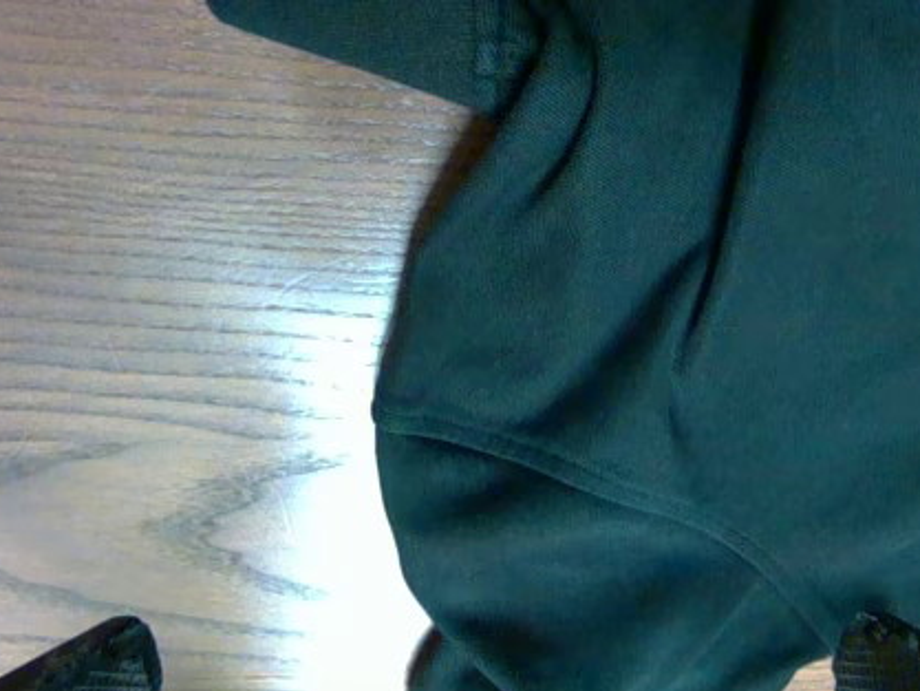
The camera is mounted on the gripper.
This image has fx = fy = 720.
Query: I need the approach-axis distance from the fingertips to the fabric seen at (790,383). I need it in metres. Leave out the unit.
Result: 0.133
Query: The fabric, relative to the gripper: left side or right side?
Result: right
